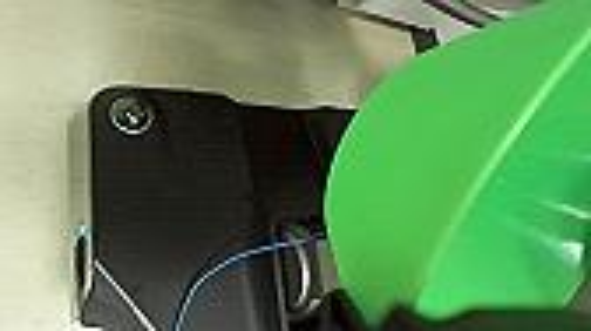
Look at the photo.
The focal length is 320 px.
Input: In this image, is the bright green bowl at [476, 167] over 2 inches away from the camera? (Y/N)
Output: Y
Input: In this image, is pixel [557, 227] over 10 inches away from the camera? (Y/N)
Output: N
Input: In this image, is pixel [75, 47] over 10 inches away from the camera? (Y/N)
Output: Y
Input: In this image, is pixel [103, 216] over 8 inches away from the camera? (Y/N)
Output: Y
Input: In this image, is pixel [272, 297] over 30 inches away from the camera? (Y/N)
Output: N
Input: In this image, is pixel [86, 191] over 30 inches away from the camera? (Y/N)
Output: N
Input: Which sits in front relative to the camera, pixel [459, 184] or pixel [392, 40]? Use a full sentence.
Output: Of the two, pixel [459, 184] and pixel [392, 40], the one nearest the camera is pixel [459, 184].
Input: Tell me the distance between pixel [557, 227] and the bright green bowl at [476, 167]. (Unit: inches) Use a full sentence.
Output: The distance separating pixel [557, 227] and the bright green bowl at [476, 167] is roughly 5.1 inches.
